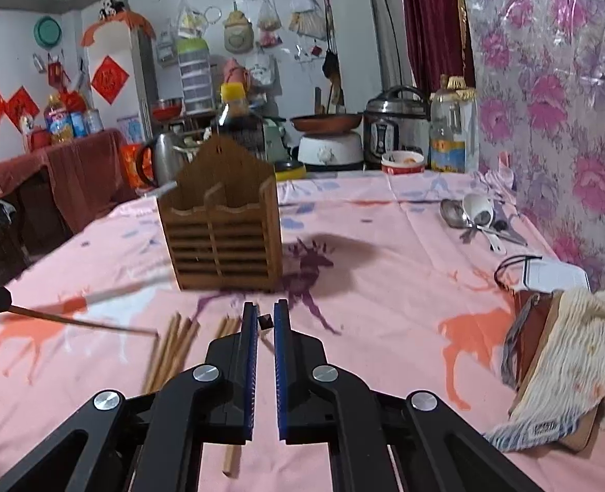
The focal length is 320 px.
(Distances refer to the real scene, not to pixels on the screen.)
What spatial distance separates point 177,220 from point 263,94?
2261 millimetres

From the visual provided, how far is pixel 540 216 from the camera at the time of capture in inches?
19.83

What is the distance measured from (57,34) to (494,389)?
150.11 inches

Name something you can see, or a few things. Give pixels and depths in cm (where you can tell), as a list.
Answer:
- knitted cloth (576, 355)
- chopstick (86, 323): 35.0 cm

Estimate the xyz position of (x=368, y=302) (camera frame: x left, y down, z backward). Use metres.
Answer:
(-0.078, 0.066, -0.366)

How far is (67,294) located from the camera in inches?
16.05

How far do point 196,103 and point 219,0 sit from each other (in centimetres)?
101.4

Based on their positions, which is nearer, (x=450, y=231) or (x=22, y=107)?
(x=450, y=231)

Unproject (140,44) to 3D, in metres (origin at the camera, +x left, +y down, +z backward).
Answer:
(1.335, -1.717, -2.048)

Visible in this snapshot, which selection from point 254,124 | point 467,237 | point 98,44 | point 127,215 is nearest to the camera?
point 254,124

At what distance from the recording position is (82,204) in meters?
1.660

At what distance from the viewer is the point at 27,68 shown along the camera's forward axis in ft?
5.596

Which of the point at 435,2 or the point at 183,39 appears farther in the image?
the point at 183,39

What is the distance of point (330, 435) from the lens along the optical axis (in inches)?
2.59

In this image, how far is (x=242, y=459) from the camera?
7.86 inches

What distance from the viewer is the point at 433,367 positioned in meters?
0.264

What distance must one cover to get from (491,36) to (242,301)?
0.726 meters

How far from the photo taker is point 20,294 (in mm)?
400
